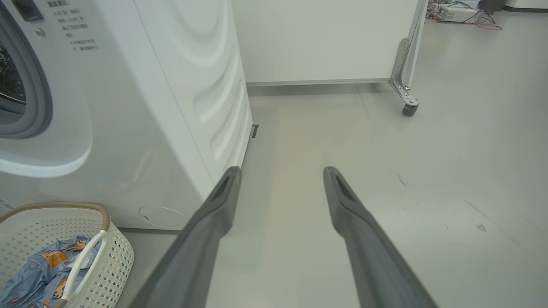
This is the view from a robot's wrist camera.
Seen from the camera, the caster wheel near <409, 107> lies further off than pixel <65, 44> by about 0.53 meters.
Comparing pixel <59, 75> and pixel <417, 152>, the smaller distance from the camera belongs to pixel <59, 75>.
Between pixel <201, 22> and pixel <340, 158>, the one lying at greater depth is pixel <340, 158>.
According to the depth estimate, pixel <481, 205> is 0.48 meters from the camera.
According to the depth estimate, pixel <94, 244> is 0.34 meters from the camera.
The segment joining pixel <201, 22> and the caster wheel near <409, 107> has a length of 0.72 meters.
